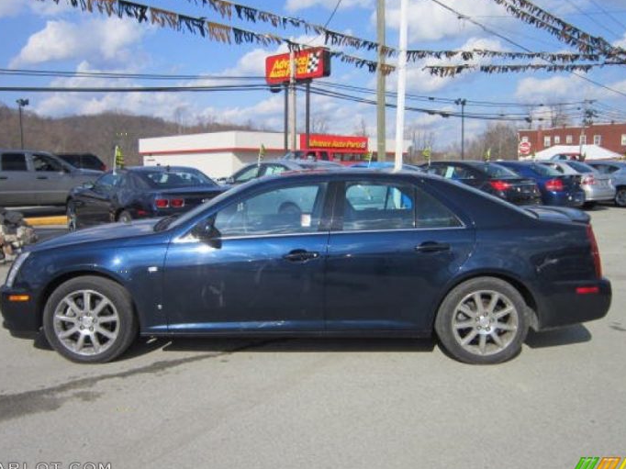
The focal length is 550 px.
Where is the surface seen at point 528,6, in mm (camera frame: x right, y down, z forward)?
(5184, -5485, 13359)

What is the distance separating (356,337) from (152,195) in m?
5.68

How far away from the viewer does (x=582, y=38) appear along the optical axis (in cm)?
1535

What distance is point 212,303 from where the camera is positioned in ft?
14.2

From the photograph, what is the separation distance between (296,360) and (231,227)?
1.20 meters

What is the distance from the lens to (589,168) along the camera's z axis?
18827 mm

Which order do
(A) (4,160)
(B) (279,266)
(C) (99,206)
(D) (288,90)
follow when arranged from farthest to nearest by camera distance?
(D) (288,90) → (A) (4,160) → (C) (99,206) → (B) (279,266)

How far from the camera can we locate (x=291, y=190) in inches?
177

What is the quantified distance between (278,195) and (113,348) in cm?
180

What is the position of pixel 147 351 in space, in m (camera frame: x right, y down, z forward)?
(-1.41, 1.00, 4.71)

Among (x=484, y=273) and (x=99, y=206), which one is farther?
(x=99, y=206)

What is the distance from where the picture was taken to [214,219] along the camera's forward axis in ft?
14.5

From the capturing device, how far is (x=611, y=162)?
19441 mm

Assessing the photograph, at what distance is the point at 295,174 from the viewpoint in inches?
184

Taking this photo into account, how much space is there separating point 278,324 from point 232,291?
444 mm

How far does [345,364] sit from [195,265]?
1.42 m

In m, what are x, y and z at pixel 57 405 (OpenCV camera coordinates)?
(-1.73, 1.15, 3.72)

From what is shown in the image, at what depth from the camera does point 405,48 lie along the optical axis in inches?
334

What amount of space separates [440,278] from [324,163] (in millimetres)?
11192

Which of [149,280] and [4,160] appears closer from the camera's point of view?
[149,280]

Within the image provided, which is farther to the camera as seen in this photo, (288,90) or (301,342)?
(288,90)

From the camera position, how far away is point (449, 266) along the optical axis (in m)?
4.33

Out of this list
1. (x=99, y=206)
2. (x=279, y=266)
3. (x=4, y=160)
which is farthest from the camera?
(x=4, y=160)
